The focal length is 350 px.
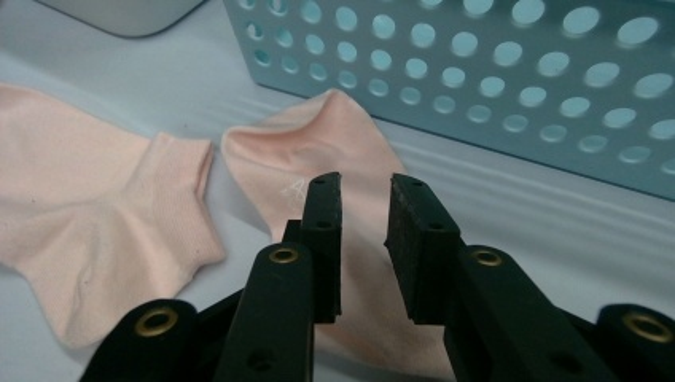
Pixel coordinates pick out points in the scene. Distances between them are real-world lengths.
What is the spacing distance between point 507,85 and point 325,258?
10.2 cm

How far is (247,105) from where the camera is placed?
18.5cm

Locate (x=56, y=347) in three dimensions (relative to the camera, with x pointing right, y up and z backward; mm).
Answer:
(-106, -59, -130)

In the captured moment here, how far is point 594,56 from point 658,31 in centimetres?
1.5

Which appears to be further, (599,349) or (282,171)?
(282,171)

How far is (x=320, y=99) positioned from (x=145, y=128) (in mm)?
94

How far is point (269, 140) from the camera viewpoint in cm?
16.0

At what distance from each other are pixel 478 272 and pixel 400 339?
59 mm

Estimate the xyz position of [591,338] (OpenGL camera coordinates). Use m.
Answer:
(0.046, -0.027, -0.062)

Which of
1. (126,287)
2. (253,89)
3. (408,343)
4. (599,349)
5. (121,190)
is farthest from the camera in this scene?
(253,89)

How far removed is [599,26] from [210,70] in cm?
18.1

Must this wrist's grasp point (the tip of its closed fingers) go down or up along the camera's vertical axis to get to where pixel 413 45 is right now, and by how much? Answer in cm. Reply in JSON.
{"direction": "up", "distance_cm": 6.2}

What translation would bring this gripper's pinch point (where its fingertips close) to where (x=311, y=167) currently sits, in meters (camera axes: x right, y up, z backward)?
(-0.020, 0.017, -0.044)

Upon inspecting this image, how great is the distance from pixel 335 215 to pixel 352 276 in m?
0.045

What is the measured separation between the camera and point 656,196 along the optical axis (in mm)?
148

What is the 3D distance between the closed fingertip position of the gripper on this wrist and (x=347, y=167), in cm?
4.6

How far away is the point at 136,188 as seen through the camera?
0.531ft

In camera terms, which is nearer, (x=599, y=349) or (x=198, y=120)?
(x=599, y=349)

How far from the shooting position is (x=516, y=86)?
12.9 centimetres

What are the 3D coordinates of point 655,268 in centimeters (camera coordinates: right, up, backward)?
(12.4, -3.0, -13.4)

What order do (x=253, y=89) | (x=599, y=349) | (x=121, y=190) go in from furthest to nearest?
1. (x=253, y=89)
2. (x=121, y=190)
3. (x=599, y=349)

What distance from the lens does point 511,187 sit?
6.06 inches

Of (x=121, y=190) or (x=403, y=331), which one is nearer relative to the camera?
(x=403, y=331)

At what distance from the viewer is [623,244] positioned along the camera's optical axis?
13.9 cm

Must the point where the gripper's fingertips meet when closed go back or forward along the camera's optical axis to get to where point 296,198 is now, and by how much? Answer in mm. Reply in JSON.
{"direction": "forward", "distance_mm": 27}

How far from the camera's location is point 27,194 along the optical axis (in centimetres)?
16.3

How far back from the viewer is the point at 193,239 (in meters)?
0.146
